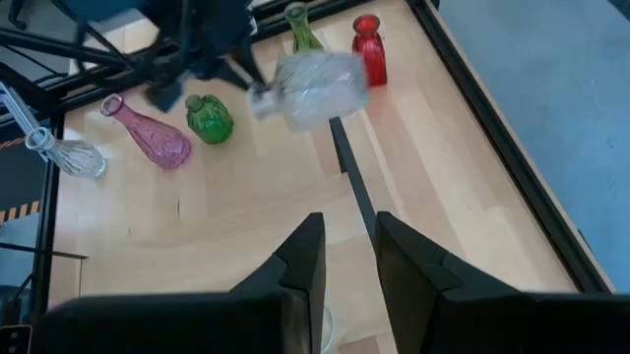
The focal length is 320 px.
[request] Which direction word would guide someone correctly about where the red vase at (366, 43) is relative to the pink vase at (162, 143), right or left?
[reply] right
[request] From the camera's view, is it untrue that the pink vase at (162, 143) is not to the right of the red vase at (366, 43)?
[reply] no
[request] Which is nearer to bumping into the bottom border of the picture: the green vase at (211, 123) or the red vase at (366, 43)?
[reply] the green vase
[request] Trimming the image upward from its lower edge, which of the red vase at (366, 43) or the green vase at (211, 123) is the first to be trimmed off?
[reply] the green vase
